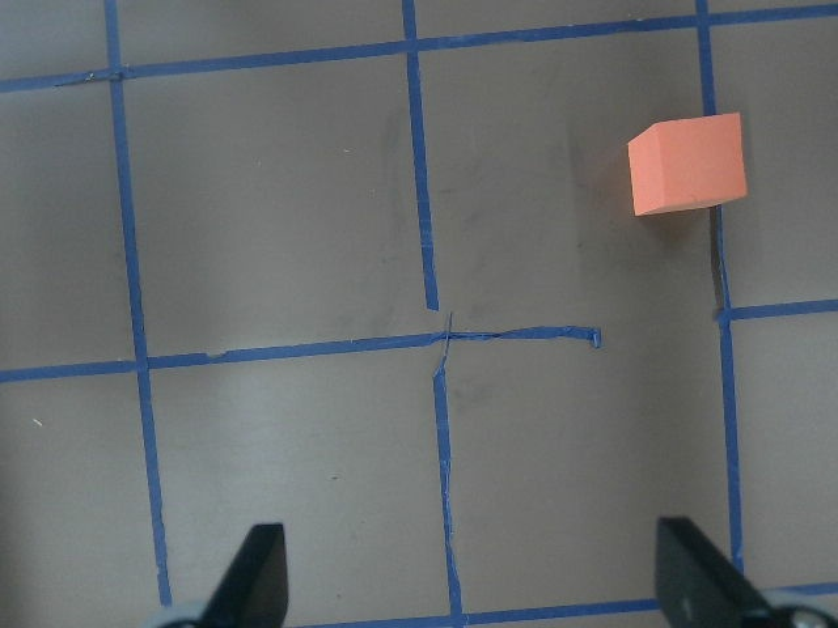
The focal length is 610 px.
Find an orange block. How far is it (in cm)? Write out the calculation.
Position in the image: (688, 164)
Opposite edges: (632, 170), (741, 158)
Size in the image = √((741 - 632)² + (170 - 158)²) = 110 px
Real size ≈ 7.8 cm
Distance from the camera = focal length × real size / size in the image = 610 × 7.8 / 110 = 43.3 cm
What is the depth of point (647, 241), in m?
0.50
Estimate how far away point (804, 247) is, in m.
0.49
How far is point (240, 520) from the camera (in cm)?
51.0
